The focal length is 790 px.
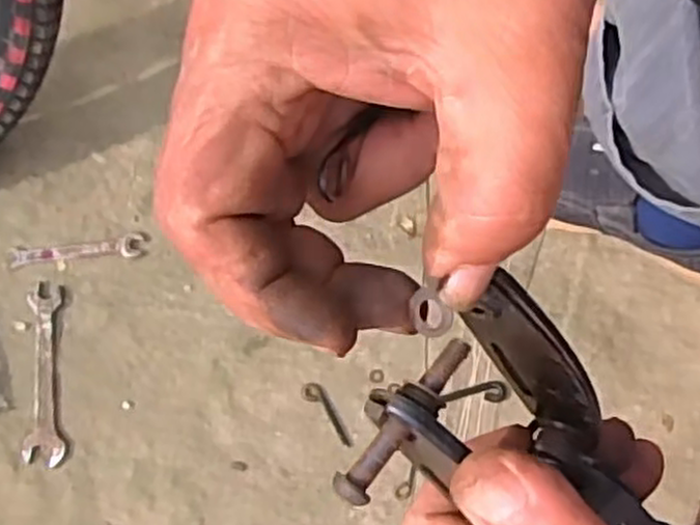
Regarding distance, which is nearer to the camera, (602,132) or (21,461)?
(602,132)

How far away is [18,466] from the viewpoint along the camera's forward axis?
623mm

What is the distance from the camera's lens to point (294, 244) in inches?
7.34

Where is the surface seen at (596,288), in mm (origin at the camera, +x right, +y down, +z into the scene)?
(218, 24, 690)

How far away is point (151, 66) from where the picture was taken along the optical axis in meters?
0.75

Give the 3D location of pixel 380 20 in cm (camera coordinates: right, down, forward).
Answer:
(0.6, -4.6, 15.4)

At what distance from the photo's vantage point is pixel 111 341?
0.66 metres

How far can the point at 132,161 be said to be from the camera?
708 mm

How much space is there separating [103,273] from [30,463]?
0.16m

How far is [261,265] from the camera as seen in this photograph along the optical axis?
0.17 meters

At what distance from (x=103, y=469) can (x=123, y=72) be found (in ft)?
1.17

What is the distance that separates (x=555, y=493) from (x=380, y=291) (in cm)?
6.1

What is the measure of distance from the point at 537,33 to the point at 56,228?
0.61 m

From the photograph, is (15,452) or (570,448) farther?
(15,452)

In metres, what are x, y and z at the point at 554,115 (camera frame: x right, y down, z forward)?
(0.039, -0.028, 0.153)

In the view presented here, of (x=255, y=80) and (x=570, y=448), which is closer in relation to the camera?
(x=255, y=80)

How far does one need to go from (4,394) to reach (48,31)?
11.28 inches

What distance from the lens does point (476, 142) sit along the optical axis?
15.6 centimetres

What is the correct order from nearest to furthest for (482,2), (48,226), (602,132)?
(482,2) → (602,132) → (48,226)

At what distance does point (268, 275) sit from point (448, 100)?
51 mm

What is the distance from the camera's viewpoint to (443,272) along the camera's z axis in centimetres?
17.2

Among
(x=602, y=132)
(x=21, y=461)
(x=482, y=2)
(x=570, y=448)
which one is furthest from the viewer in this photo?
(x=21, y=461)

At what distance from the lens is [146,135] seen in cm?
71.7
